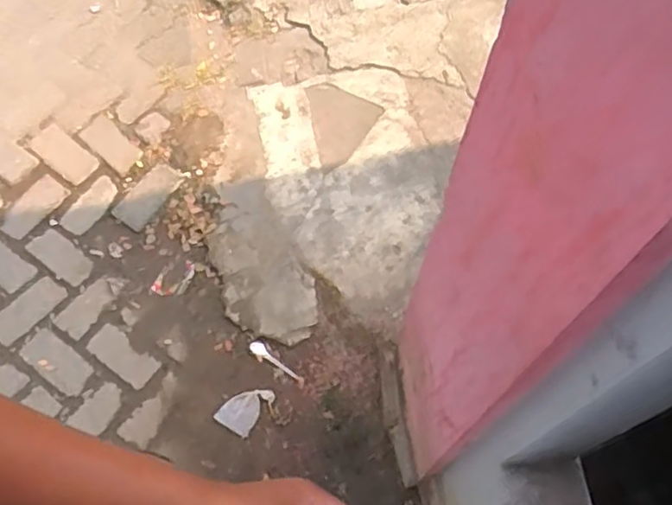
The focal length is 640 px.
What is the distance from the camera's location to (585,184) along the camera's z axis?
19.17 inches

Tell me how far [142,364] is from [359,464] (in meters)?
0.58

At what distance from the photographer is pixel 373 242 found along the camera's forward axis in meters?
1.67

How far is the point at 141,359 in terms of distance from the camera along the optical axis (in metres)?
1.58

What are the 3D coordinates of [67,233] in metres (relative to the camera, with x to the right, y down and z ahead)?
(-0.727, -0.053, 1.744)

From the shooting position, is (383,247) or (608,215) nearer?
(608,215)

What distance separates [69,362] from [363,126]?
98.6 centimetres

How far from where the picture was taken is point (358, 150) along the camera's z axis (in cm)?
176.7

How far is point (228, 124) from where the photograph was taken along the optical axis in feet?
6.15

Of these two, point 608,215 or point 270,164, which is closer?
point 608,215

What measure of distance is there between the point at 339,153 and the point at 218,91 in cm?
44.6

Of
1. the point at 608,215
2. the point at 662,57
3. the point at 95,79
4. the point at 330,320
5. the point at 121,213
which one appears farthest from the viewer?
the point at 95,79

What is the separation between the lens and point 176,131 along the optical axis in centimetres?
186.8

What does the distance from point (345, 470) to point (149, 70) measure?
1297 mm

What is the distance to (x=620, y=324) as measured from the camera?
0.50 metres

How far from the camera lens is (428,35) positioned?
6.349 feet

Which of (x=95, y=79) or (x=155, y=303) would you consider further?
(x=95, y=79)

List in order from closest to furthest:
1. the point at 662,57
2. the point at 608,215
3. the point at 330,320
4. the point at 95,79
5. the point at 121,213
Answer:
the point at 662,57
the point at 608,215
the point at 330,320
the point at 121,213
the point at 95,79

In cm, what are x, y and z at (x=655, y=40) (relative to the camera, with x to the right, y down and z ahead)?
(18.7, -12.5, 37.8)

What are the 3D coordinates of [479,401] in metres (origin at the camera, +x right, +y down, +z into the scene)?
(0.179, 0.186, 0.801)

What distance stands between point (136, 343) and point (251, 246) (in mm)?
377

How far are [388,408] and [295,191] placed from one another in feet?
2.10

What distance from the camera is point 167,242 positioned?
5.682ft
